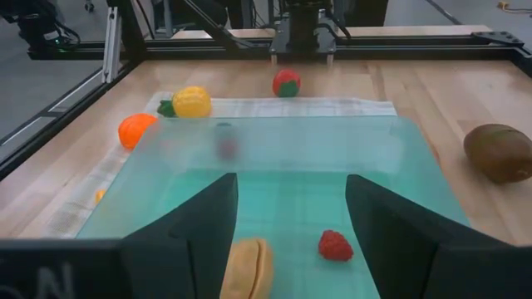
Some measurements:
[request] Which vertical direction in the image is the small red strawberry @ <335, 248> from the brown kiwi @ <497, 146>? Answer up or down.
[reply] Down
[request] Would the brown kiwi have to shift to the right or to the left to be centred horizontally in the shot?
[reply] Left
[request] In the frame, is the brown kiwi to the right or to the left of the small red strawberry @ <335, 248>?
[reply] Right
